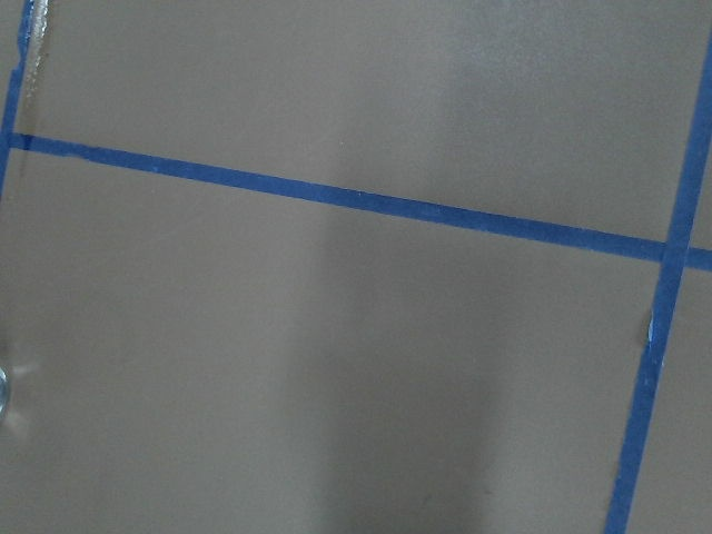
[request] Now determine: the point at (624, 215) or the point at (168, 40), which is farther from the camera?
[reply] the point at (168, 40)
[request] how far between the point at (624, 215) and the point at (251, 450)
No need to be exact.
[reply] 24 cm
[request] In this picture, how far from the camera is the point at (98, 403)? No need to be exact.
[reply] 32 cm
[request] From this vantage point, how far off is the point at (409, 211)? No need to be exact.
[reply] 28 cm
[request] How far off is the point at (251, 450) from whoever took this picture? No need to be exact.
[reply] 30 cm
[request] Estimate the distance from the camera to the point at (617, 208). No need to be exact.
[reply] 26 cm
